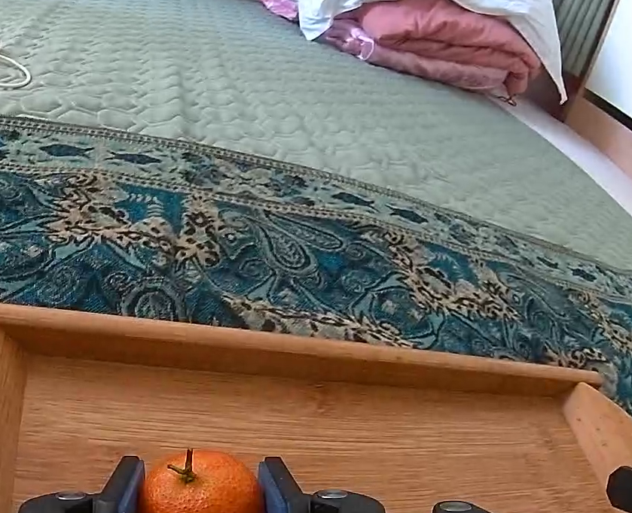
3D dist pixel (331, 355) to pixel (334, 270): 11 centimeters.
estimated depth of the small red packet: Small red packet not visible.
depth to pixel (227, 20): 106 centimeters.
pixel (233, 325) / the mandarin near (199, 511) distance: 16 centimeters.
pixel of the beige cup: Can't see any beige cup.
